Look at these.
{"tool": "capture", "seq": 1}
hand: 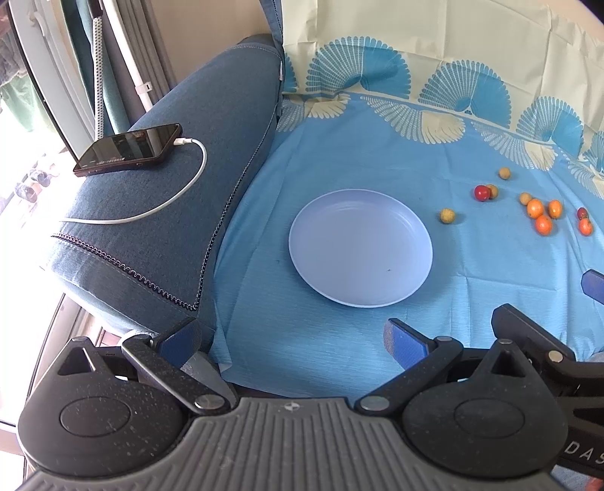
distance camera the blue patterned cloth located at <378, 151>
Approximately 19.9 inches
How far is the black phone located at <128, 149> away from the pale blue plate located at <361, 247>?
Approximately 13.3 inches
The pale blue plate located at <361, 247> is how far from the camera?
Approximately 15.1 inches
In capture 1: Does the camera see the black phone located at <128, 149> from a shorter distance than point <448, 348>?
No
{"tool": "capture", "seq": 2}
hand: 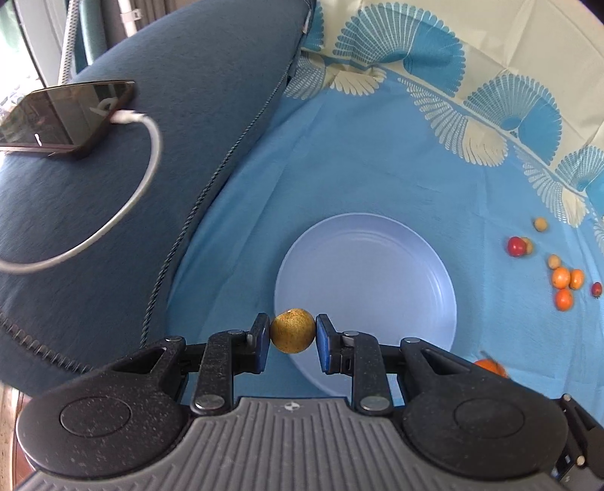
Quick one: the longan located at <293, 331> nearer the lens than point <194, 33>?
Yes
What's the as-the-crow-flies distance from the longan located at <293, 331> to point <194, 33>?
Approximately 12.4 inches
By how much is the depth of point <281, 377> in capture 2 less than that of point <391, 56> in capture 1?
10.5 inches
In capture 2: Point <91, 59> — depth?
Approximately 16.5 inches
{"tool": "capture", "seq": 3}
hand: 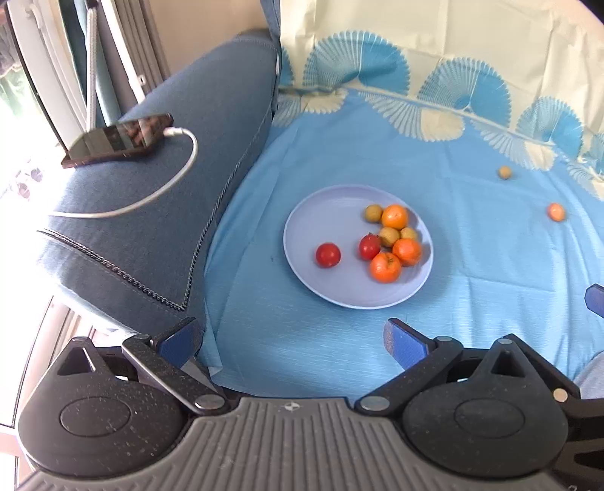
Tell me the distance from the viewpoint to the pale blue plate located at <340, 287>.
Approximately 13.2 inches
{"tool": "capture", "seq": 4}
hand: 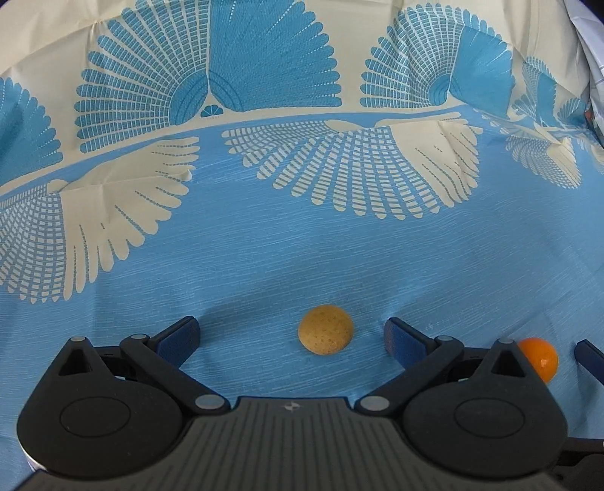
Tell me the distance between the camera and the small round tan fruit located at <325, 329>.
Approximately 5.0 inches
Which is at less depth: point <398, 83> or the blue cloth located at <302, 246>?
The blue cloth located at <302, 246>
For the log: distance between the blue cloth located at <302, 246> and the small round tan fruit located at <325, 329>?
Approximately 2.5 inches
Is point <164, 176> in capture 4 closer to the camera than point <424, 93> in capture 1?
Yes
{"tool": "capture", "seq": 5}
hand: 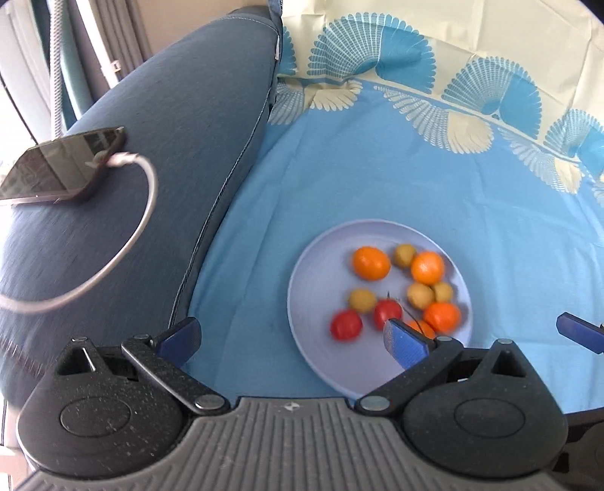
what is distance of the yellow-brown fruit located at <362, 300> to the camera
Approximately 10.6 inches
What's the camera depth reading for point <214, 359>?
Approximately 10.1 inches
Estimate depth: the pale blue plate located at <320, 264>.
Approximately 11.5 inches
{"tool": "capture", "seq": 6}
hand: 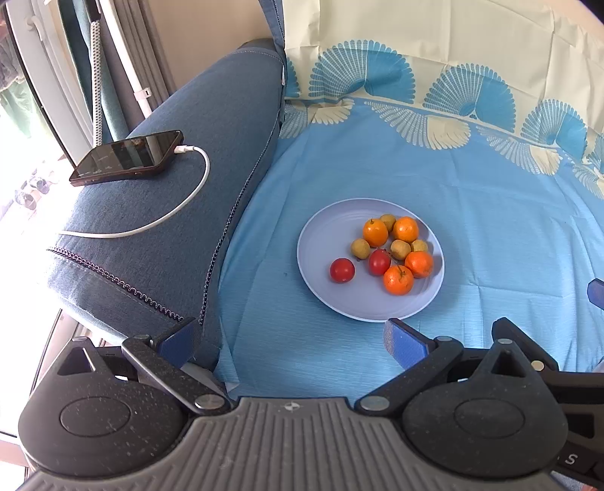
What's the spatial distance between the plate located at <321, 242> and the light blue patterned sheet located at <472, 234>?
Approximately 9.8 inches
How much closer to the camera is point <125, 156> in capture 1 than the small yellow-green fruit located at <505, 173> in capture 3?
5.8 inches
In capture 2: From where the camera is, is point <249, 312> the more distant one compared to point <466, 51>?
No
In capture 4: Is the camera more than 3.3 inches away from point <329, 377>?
Yes
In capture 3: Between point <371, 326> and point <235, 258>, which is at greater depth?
Point <235, 258>
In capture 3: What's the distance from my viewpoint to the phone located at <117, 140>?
Approximately 10.6 inches
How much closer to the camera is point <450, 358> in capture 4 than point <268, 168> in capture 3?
15.0 inches
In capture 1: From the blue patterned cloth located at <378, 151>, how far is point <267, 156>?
Approximately 8.5 inches
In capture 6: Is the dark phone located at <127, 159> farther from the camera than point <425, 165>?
No
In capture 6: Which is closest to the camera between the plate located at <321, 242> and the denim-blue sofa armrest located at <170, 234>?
The denim-blue sofa armrest
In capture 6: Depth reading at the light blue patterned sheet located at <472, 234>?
Approximately 15.1 inches
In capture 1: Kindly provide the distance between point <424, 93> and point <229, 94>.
Approximately 18.5 inches
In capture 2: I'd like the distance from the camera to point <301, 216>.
Approximately 12.6 inches
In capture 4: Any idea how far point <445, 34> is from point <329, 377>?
Approximately 14.9 inches
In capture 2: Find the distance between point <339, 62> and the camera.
Approximately 16.9 inches
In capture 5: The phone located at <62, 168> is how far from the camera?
Approximately 6.3 inches
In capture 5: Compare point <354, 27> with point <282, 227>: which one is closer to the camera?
Point <282, 227>
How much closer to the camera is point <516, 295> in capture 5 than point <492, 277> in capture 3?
1.9 inches
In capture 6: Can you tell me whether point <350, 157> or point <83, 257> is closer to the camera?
Point <83, 257>
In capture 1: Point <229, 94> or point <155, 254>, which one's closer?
Point <155, 254>
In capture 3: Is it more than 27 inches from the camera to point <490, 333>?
No
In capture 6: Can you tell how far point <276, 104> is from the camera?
Approximately 21.6 inches
